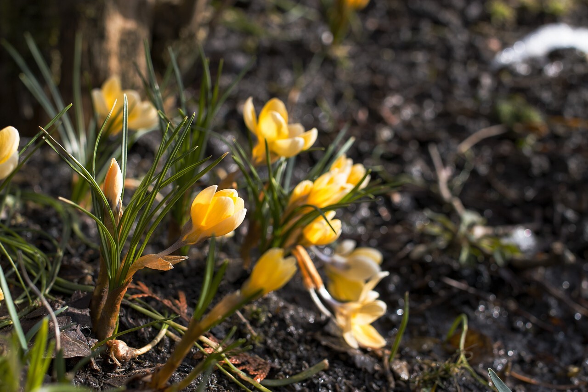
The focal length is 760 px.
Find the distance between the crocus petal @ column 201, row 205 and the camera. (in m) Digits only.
0.388
